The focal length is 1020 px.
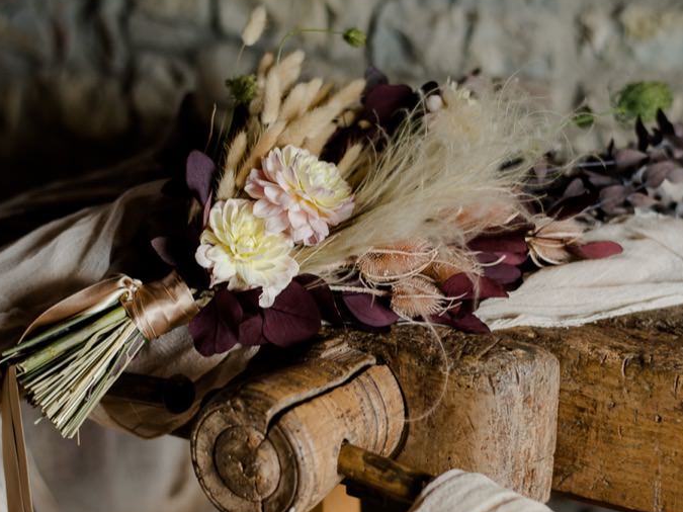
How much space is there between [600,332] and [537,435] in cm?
12

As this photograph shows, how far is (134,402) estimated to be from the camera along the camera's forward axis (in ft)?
3.15

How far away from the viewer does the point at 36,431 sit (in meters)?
1.39

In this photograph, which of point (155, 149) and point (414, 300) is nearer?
point (414, 300)

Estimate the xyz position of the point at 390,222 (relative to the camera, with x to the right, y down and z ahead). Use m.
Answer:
(0.04, -0.03, 0.85)

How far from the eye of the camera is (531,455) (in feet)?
2.70

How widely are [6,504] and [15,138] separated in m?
1.09

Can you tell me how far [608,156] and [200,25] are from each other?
0.85 metres

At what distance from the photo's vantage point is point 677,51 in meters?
1.33

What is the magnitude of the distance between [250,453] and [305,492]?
0.05 meters

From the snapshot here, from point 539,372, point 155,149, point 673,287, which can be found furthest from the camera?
point 155,149

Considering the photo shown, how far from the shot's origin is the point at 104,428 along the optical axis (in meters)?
1.40

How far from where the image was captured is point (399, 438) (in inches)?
33.5

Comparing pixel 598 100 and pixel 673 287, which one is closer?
pixel 673 287

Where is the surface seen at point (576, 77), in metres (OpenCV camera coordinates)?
(0.33, -0.25, 1.41)

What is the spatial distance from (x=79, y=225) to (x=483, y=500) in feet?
1.61

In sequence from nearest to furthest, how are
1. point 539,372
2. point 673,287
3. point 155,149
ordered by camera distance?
point 539,372, point 673,287, point 155,149

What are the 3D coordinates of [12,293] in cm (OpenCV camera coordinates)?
(-31, 4, 96)

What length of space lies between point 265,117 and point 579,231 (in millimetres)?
310

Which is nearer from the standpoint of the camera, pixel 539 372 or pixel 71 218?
pixel 539 372

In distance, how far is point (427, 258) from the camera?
0.86 metres

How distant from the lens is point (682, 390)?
2.63ft

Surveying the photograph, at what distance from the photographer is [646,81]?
1.29 m
